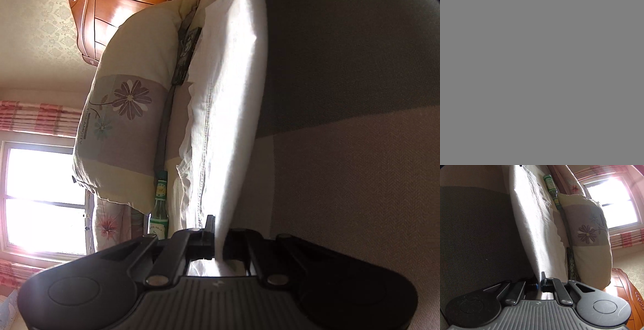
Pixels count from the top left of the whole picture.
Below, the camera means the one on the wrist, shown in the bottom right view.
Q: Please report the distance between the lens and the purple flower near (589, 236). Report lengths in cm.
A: About 44.1cm.
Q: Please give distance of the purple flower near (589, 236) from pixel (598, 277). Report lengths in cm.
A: Approximately 23.0cm.
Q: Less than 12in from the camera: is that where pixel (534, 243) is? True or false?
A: True
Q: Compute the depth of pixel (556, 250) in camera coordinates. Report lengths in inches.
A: Estimated at 12.3in.
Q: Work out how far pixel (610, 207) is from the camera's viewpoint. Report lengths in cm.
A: Roughly 177.2cm from the viewpoint.
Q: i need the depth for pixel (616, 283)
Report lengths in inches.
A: It's roughly 32.8in from the lens.
